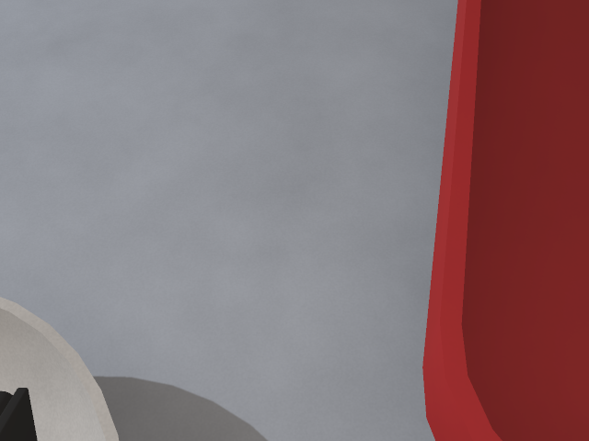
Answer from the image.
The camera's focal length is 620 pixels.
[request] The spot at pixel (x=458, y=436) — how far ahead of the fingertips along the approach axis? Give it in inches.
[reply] ~1.5 inches
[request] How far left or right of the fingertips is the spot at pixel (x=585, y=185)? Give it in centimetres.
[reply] Right by 10.4 centimetres
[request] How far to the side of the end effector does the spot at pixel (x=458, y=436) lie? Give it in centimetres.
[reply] Right by 3.8 centimetres
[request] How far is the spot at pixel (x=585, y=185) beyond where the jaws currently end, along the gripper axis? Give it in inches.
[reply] ~4.8 inches
